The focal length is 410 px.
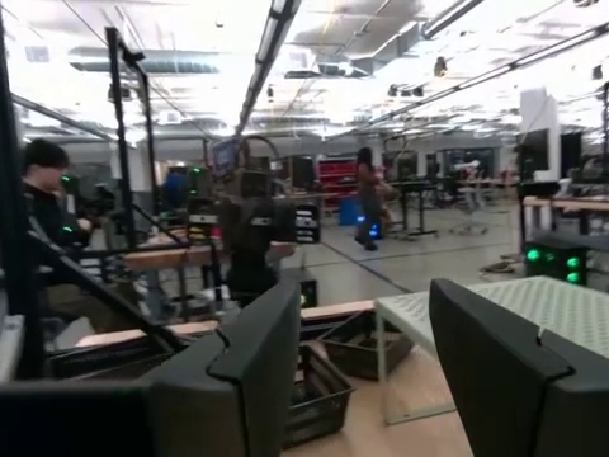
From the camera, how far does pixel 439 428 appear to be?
46.3 centimetres

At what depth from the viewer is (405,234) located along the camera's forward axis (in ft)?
18.339

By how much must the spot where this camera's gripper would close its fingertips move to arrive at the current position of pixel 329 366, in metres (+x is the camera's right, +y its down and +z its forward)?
(0.015, 0.160, 0.424)

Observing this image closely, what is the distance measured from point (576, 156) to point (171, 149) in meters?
4.326

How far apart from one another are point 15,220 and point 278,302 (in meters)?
0.724

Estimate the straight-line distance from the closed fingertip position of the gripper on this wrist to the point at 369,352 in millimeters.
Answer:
495

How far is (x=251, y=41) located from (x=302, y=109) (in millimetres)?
1178

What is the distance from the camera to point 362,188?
5.461 m

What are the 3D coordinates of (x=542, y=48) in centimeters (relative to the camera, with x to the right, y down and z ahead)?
(275.8, -208.0, 454.9)

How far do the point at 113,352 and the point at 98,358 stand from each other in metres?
0.023

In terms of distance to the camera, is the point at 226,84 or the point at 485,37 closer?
the point at 485,37

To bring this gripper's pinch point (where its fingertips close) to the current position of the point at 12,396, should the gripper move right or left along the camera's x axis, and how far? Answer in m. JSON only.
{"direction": "left", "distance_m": 0.043}

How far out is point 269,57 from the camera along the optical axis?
3955 millimetres

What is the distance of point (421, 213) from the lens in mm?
5463

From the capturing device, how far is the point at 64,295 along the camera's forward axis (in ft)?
7.143

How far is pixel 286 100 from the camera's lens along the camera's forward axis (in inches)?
215.68

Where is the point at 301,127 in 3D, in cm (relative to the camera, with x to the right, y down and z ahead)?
(-3.1, -134.9, 551.3)

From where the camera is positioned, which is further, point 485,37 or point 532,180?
point 485,37

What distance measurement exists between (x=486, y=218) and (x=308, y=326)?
512.2 centimetres

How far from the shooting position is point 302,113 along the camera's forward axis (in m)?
5.477

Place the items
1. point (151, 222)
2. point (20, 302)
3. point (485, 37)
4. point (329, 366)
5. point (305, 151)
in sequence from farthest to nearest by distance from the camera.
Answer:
point (305, 151) > point (485, 37) > point (151, 222) > point (20, 302) > point (329, 366)

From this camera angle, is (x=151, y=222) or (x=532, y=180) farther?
(x=532, y=180)

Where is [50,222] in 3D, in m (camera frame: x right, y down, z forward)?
(-1.080, -0.025, 1.823)

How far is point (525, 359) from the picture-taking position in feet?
0.203

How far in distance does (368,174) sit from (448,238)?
4.400 feet

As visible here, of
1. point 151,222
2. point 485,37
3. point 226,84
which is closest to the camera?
point 151,222

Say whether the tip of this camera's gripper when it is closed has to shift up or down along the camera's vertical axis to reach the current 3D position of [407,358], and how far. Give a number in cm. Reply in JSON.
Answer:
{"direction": "down", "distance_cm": 18.9}
